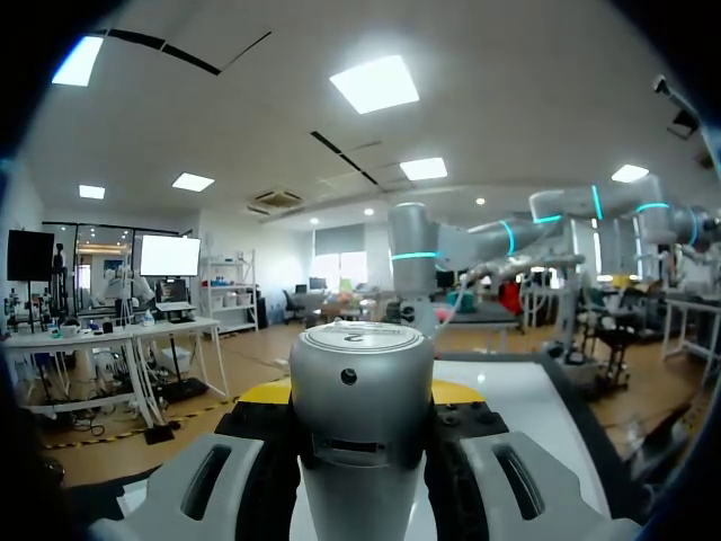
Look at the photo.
Please identify which of the spot at pixel (399, 82) and the probe at (361, 372) is nearest the camera.
The probe at (361, 372).
Along the optical axis, what's the offset from the spot at pixel (344, 388) to the spot at pixel (408, 91) (feet)?
4.8 ft.
Depth estimate for the spot at pixel (513, 124), please. (Unit: feet)
5.9 ft.
Check whether the spot at pixel (513, 136) lies at a greater depth than the spot at pixel (233, 219). Reply YES or NO.
NO.
